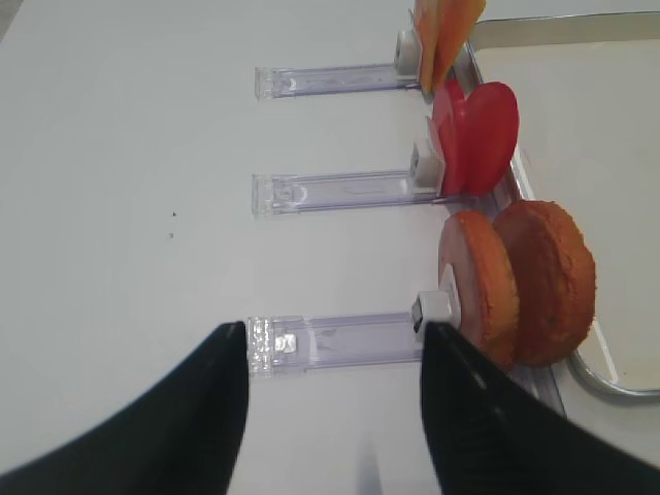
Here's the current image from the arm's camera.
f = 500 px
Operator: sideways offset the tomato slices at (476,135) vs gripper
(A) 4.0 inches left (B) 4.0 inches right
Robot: B
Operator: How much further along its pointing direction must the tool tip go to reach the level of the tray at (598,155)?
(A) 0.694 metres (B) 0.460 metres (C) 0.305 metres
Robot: C
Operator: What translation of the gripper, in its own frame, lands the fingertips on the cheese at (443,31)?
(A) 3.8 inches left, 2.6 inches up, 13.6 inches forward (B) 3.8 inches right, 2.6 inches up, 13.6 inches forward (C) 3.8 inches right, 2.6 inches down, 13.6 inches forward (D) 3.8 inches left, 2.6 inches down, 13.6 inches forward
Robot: B
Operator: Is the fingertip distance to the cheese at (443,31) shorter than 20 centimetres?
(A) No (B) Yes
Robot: A
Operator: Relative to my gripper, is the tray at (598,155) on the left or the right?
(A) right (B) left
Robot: A
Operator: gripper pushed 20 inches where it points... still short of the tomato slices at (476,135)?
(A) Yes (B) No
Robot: B
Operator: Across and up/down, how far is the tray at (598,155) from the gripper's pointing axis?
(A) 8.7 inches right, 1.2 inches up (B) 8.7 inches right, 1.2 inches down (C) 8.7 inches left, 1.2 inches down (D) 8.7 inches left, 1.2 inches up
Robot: B
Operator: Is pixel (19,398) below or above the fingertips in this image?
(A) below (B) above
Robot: A
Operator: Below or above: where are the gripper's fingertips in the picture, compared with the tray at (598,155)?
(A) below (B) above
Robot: A
